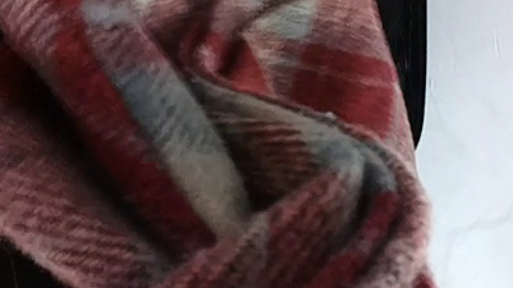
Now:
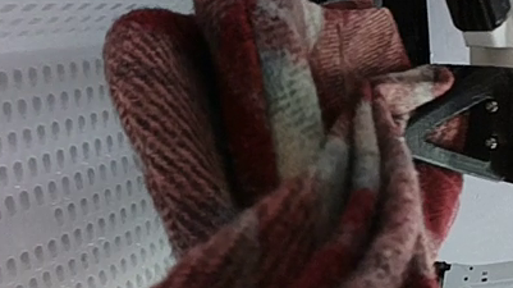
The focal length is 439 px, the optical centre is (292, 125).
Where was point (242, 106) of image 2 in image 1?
moved
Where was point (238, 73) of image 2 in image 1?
moved
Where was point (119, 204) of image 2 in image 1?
out of view
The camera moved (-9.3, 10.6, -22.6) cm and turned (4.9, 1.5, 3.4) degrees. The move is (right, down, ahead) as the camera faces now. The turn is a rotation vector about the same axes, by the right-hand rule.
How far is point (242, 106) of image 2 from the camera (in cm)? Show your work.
Same point in image 1: it moved, so can't triangulate
Depth by eye ≈ 11.7 cm
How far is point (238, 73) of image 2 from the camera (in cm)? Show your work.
Same point in image 1: it moved, so can't triangulate
Depth by eye ≈ 11.8 cm
